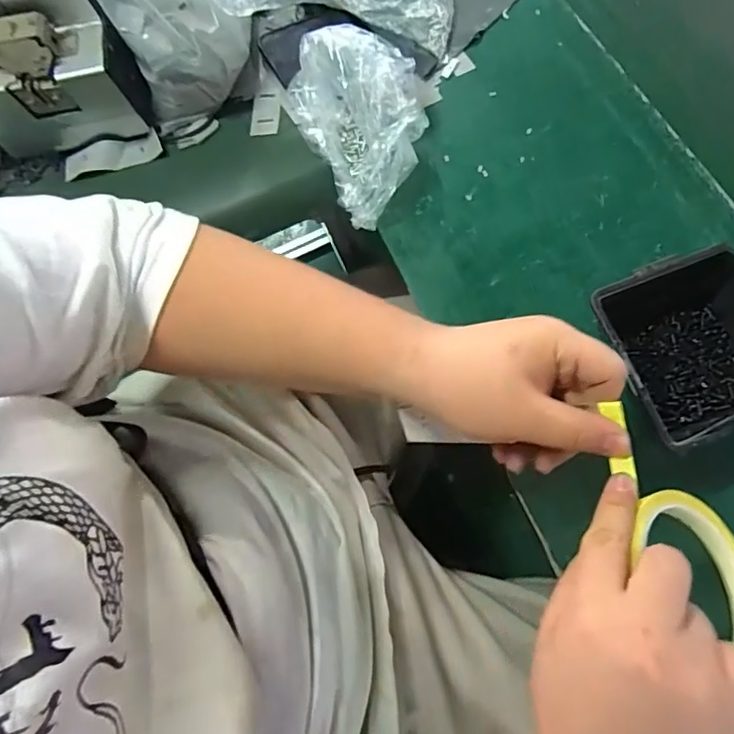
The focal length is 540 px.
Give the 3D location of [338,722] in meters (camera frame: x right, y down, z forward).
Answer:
(-0.012, 0.239, 0.413)

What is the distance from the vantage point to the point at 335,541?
0.457 meters

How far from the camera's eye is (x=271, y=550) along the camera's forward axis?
395 mm

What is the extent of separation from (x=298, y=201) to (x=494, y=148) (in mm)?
187

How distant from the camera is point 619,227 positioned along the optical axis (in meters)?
0.429

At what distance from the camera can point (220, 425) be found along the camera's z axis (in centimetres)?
51.6

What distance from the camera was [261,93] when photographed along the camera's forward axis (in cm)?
51.8

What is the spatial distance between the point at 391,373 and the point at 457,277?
0.162 meters

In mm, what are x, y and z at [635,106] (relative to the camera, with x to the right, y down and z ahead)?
(258, -250, 457)

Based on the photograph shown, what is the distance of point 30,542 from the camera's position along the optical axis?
25.5cm

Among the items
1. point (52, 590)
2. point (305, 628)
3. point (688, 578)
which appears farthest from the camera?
point (305, 628)

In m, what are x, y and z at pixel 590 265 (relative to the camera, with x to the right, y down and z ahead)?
(0.190, -0.086, 0.423)

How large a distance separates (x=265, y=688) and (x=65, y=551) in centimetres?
14.0

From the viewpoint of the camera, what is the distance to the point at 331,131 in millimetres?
477

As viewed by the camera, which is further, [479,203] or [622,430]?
[479,203]

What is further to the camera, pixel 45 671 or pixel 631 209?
pixel 631 209

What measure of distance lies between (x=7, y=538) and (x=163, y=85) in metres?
0.394

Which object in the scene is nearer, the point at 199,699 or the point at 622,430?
the point at 622,430

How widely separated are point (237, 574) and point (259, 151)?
35.2 cm

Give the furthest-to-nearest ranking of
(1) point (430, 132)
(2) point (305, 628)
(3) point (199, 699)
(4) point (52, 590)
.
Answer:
(1) point (430, 132), (2) point (305, 628), (3) point (199, 699), (4) point (52, 590)

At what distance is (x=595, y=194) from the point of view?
0.438 m

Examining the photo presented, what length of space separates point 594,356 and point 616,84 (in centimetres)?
35.6

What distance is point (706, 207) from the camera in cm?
41.7
